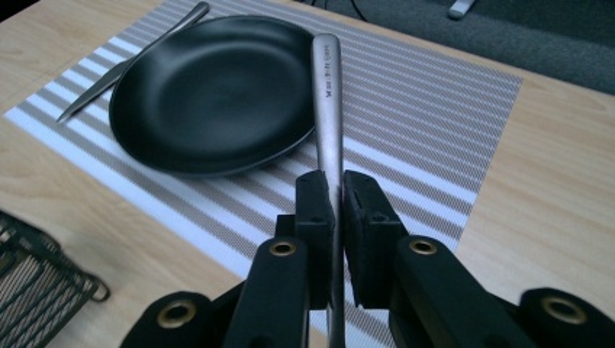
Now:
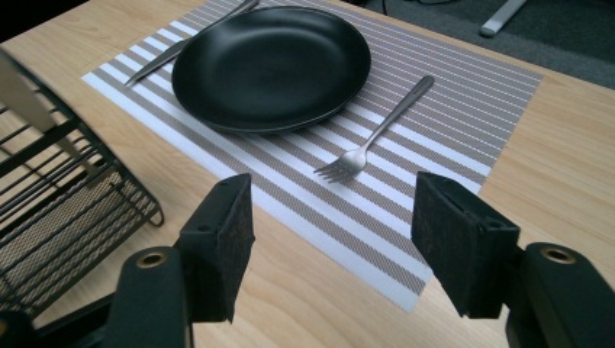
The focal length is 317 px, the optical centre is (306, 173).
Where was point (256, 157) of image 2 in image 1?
[214, 201]
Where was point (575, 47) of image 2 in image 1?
[540, 24]
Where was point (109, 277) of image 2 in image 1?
out of view
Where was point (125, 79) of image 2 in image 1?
[58, 113]
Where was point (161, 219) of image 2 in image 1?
[106, 292]
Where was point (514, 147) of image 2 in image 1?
[499, 166]
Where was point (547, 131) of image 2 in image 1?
[532, 144]
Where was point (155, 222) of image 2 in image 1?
[100, 297]
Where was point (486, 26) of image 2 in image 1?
[454, 9]
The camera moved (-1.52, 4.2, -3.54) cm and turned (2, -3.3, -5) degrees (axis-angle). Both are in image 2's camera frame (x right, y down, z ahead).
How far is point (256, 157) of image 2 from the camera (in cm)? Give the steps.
Same point in image 1: (214, 201)
Lens distortion: small
With the camera's turn undone = (214, 201) rotated by (-2, 3.3, 5) degrees = (231, 204)
Disparity in y = 204 - 157 = 47 px
Pixels from centre = 204 - 173 = 31 px
Depth = (focal length * move down - pixels from centre * move ahead) / disparity = (317 * 4.2 - 31 * (-3.54)) / 47 = (1331.4 - (-109.74)) / 47 = 1441.14 / 47 = 30.7 cm
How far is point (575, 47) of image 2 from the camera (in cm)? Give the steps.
Same point in image 1: (540, 24)
Lens distortion: small
With the camera's turn undone = (540, 24) rotated by (-2, 3.3, 5) degrees = (578, 53)
Disparity in y = 53 - 47 = 6 px, too small to triangulate
Depth by eye: about 141.0 cm
